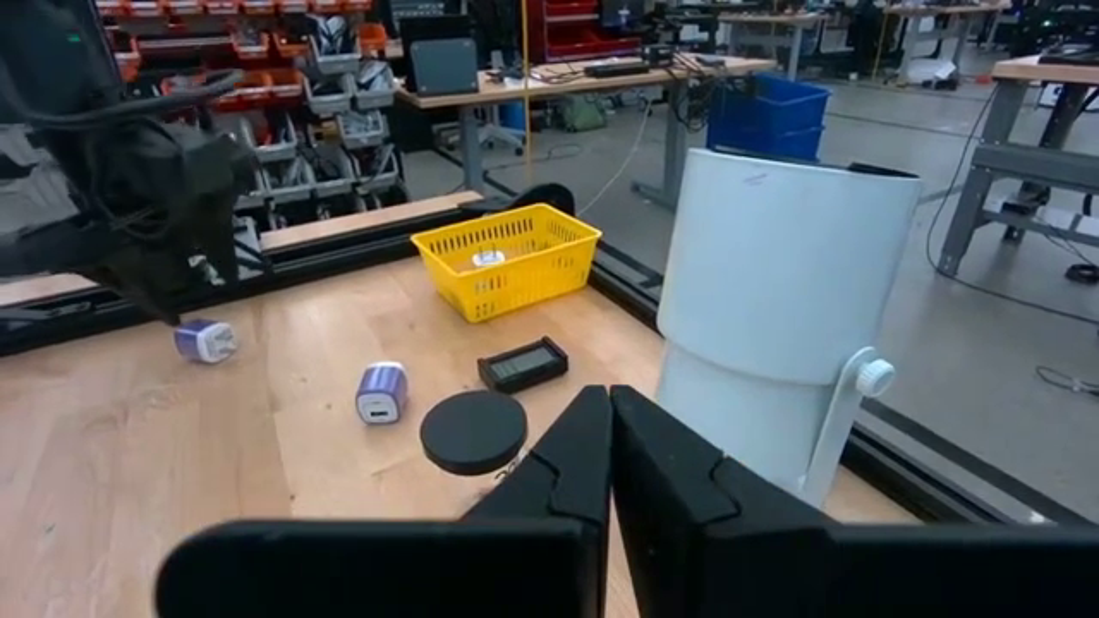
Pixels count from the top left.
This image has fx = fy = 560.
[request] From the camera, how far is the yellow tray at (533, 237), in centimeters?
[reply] 61.3 centimeters
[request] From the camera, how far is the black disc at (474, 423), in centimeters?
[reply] 24.5 centimeters
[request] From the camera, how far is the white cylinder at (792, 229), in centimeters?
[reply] 22.8 centimeters
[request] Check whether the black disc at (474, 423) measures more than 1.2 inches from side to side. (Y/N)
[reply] Y
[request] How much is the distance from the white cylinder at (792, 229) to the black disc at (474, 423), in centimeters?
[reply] 15.7 centimeters
